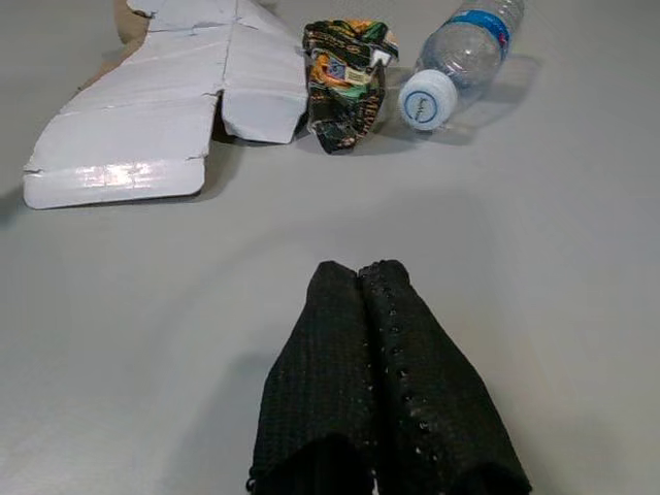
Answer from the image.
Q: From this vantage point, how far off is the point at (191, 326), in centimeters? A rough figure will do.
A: Maybe 15 cm.
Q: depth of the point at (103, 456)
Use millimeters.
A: It's about 116 mm away.
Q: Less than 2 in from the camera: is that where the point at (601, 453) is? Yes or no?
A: no
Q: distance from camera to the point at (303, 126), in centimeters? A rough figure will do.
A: Maybe 24 cm.
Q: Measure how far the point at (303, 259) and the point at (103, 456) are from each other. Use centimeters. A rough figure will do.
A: Somewhere around 9 cm.
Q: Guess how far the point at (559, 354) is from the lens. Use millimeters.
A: About 136 mm from the camera.
